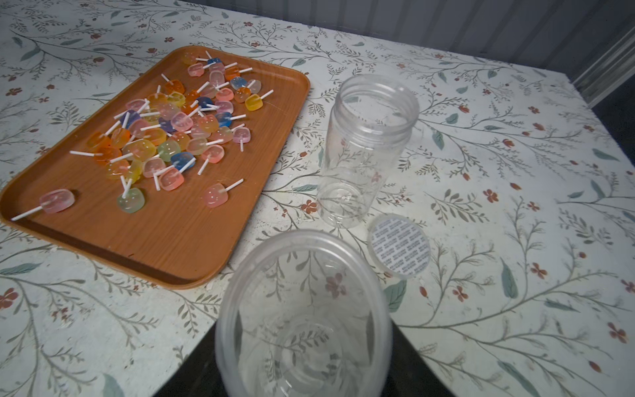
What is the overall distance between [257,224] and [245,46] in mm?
319

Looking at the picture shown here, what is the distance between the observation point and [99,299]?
173mm

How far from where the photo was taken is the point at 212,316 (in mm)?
173

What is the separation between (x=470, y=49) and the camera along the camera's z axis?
0.420 m

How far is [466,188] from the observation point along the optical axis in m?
0.254

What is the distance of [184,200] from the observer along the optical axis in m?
0.220

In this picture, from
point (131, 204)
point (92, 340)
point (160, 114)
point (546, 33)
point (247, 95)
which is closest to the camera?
point (92, 340)

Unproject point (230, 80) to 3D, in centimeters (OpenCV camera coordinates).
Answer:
(-11.3, -15.6, 32.4)

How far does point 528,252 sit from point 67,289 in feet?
1.337

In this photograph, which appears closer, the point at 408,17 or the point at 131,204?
the point at 131,204

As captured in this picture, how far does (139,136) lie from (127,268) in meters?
0.150

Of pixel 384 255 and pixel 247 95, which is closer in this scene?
pixel 384 255

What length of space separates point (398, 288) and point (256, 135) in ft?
0.710

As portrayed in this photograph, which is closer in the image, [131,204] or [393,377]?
[393,377]

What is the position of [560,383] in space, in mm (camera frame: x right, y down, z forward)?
(187, 130, 164)

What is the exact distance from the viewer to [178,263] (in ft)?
0.619

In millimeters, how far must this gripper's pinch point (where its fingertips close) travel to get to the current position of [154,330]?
141

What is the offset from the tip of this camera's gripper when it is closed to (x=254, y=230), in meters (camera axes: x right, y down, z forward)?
(-0.051, -0.020, 0.116)

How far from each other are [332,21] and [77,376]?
556 mm

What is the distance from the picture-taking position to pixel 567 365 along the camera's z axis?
0.170m

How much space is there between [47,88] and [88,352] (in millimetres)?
334

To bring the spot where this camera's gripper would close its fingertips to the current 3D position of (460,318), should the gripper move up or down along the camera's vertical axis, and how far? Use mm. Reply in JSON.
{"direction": "down", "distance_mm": 44}

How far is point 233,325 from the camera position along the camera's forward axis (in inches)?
2.48

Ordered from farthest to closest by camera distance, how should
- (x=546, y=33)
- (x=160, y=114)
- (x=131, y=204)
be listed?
(x=546, y=33) → (x=160, y=114) → (x=131, y=204)

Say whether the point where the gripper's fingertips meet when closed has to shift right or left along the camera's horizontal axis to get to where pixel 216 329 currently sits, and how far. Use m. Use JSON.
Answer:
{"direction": "left", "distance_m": 0.026}

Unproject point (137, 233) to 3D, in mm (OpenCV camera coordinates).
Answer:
(-153, 32, 200)

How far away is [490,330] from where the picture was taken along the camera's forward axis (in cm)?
18.0
